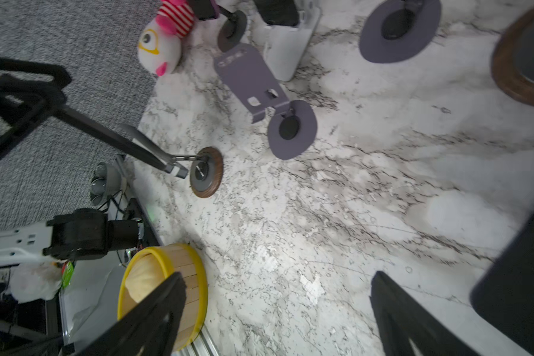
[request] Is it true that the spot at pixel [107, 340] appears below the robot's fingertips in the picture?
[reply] Yes.
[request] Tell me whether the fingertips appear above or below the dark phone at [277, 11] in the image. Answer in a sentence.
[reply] In the image, the fingertips are below the dark phone at [277, 11].
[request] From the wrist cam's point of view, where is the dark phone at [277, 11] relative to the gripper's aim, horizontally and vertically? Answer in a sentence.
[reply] For a straight-on approach to the dark phone at [277, 11], shift the end effector 0.006 metres to the right and 0.148 metres up.
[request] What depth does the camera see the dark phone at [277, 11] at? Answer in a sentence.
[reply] The dark phone at [277, 11] lies at roughly 0.276 metres from the camera.
